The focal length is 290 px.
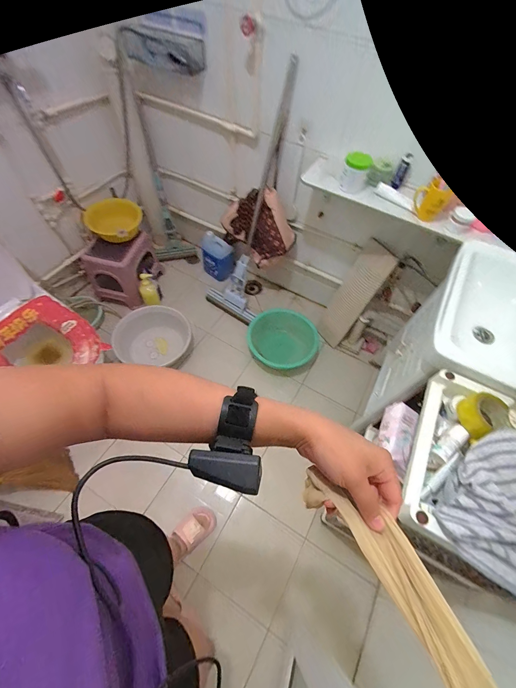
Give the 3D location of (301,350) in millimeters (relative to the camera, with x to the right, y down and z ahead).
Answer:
(216, 34, 1405)

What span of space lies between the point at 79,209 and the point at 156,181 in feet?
1.082

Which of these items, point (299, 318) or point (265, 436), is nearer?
point (265, 436)

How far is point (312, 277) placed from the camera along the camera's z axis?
4.767 ft

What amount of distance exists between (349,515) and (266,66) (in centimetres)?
110.8

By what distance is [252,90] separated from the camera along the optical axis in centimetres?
89.7

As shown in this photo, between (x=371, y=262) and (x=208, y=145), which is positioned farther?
(x=371, y=262)

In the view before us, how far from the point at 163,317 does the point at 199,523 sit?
0.869m

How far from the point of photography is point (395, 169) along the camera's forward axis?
88.4 centimetres

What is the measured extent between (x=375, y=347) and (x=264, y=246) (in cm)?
78.7

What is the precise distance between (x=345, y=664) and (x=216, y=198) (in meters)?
1.760

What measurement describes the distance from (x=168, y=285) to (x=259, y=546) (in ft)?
4.260

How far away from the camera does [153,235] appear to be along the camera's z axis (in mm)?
1440

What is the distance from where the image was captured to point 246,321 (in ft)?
4.852

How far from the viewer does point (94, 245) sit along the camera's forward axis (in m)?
1.171

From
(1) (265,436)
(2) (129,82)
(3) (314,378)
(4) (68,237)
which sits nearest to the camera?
(1) (265,436)

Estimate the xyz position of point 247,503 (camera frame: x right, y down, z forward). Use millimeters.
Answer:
(-42, 653, 1168)

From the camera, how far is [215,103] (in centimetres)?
98.8

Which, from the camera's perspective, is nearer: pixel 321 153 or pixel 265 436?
pixel 265 436

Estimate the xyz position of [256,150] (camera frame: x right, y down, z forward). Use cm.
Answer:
(-0.4, -68.4, 100.8)

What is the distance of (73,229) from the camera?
3.560 ft

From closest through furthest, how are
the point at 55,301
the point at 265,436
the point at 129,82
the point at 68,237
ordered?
the point at 265,436 < the point at 129,82 < the point at 55,301 < the point at 68,237

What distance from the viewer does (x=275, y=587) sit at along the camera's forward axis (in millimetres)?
1034
